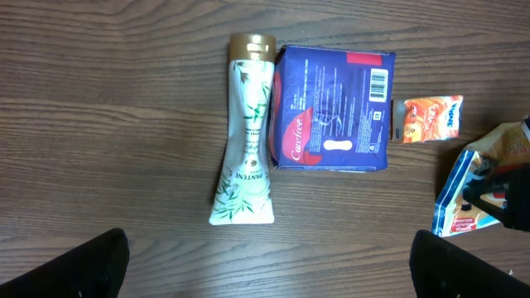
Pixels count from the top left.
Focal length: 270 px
[INFO] estimated width of the blue pack: 122 millimetres
[INFO] d(the snack packet at (426, 118), the blue pack at (330, 115)): 127 millimetres
